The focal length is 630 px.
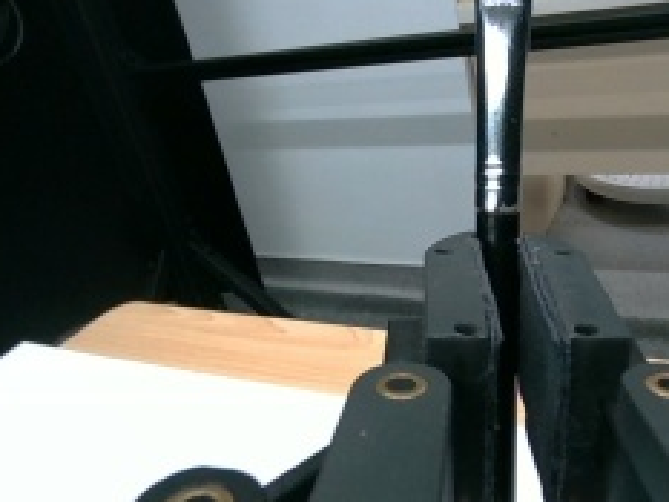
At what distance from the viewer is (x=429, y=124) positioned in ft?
4.74

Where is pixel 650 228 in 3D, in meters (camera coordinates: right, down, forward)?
(0.900, -0.066, 1.661)

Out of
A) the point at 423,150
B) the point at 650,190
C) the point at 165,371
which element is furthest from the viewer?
the point at 650,190

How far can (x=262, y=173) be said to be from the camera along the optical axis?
177.5 cm

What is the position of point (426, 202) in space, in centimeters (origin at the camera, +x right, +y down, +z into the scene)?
(23.3, -12.2, 154.7)

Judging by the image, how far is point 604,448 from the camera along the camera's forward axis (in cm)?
7.4

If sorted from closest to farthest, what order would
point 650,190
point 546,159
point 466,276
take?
1. point 466,276
2. point 546,159
3. point 650,190

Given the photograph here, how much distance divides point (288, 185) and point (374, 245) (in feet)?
0.94

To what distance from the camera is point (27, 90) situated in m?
1.43

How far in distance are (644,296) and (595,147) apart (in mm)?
395

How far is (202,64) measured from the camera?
132.8 cm

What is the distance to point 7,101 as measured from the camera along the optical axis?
1399 millimetres

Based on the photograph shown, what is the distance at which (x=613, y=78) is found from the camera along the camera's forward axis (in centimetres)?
119.3

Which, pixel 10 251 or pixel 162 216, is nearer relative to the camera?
pixel 10 251

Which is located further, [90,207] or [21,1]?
[90,207]

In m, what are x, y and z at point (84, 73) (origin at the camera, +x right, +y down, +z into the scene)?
(-0.527, -0.385, 1.453)

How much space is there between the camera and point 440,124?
142.9 centimetres

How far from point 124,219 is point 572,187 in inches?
53.34

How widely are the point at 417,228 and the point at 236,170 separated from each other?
21.80 inches

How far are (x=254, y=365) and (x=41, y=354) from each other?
0.19 meters

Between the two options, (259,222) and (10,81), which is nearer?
(10,81)

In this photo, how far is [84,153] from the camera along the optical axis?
1.52m

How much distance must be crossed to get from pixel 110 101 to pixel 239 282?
1.696 ft
